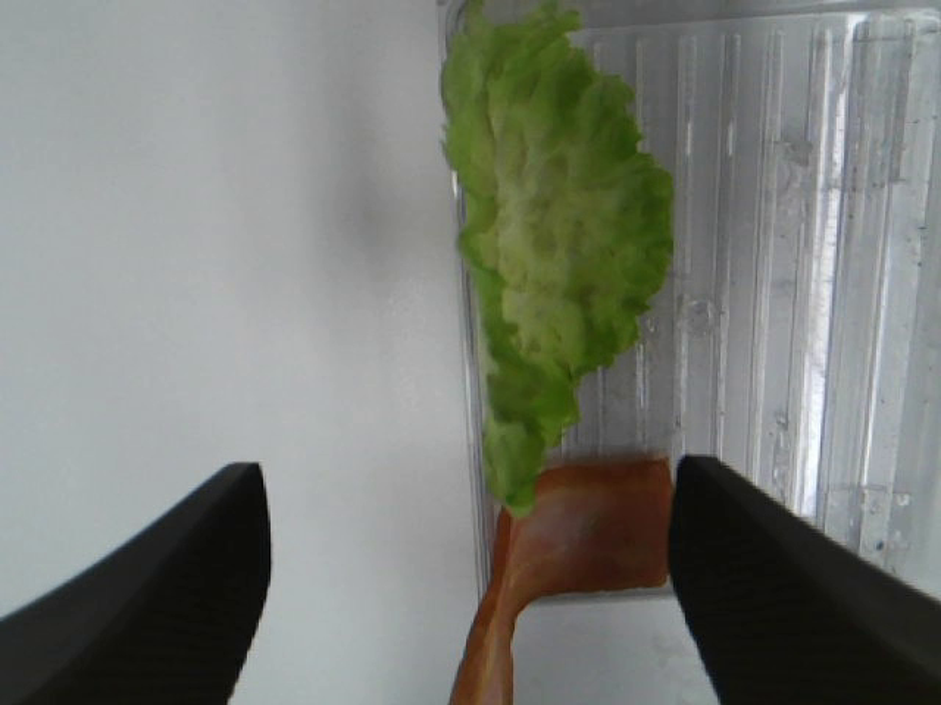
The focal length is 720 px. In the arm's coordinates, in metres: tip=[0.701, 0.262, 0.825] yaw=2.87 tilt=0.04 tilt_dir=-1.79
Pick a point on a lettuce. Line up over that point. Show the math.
Lettuce: at (566, 243)
Where the gripper would land: (463, 325)
Error right in the image ≈ 0.026 m
Error up in the image ≈ 0.028 m
Image right, in the arm's axes = (cos(yaw), sin(yaw)) = (cos(2.87), sin(2.87)) = (-0.963, 0.268)
Image up, in the arm's axes = (-sin(yaw), cos(yaw)) = (-0.268, -0.963)
Move = error right · image right + error up · image up = 0.026 · (-0.963, 0.268) + 0.028 · (-0.268, -0.963) = (-0.033, -0.020) m
Goal = tip + move = (0.701, 0.262) + (-0.033, -0.020) = (0.668, 0.242) m
Distance to move = √((-0.033)² + (-0.020)²) = 0.039 m
Lined up before the move (within 0.02 m)? 0.039 ≥ 0.02, so no
